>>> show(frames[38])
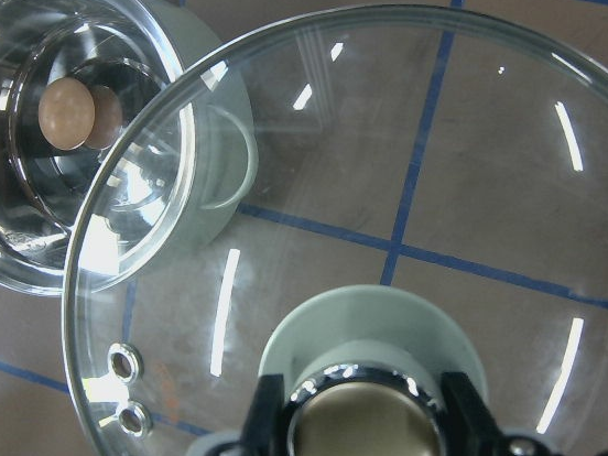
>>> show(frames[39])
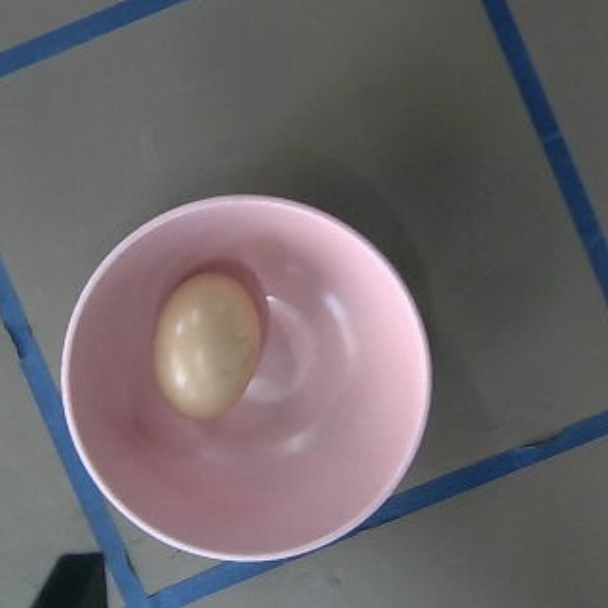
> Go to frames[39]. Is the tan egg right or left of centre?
left
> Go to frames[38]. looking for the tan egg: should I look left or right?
left
